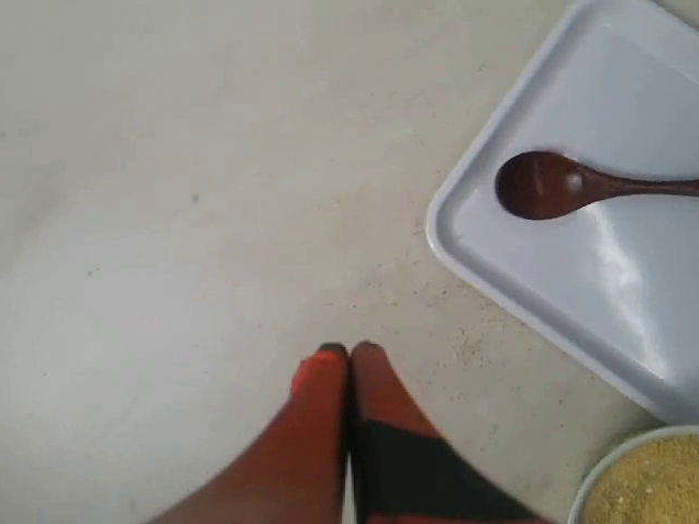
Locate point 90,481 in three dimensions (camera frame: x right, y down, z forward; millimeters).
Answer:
(-163, 138, 350)

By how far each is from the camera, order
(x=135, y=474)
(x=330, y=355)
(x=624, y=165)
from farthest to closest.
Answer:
(x=135, y=474) > (x=624, y=165) > (x=330, y=355)

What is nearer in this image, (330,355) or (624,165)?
(330,355)

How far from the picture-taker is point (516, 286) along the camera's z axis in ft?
1.063

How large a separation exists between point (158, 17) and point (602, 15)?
267 millimetres

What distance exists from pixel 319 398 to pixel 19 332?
1.085ft

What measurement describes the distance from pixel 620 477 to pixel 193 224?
27.5cm

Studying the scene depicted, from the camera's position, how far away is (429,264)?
1.081ft

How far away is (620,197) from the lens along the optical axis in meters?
0.319

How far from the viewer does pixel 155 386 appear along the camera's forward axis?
34.5 centimetres

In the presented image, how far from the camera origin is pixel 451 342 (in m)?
0.330

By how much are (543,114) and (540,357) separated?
0.144 meters

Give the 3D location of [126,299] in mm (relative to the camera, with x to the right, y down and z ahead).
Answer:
(-140, 23, 344)

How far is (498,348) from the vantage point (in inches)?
12.93

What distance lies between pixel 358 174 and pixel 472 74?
0.296 feet

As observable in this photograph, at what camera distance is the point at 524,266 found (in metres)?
0.324

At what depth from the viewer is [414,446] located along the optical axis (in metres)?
0.078

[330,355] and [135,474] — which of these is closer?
[330,355]

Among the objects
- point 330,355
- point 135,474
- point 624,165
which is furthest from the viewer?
point 135,474

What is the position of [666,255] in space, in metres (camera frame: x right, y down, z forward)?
(0.184, -0.004, 0.318)

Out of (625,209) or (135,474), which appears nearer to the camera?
(625,209)

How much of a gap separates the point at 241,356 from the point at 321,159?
0.433 ft

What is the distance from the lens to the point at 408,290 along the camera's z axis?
33.1 cm
